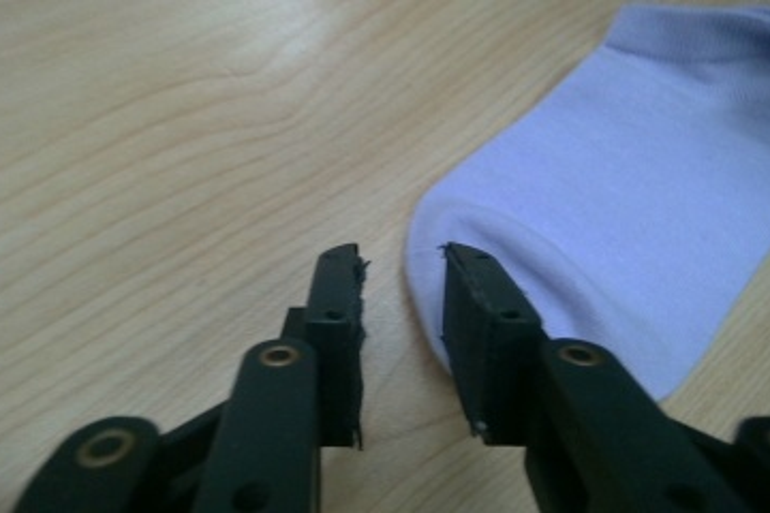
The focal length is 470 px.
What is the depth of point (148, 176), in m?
0.141
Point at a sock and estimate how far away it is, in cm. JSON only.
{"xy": [629, 199], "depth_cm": 14.1}
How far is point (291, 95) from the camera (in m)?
0.158
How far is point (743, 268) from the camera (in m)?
0.132
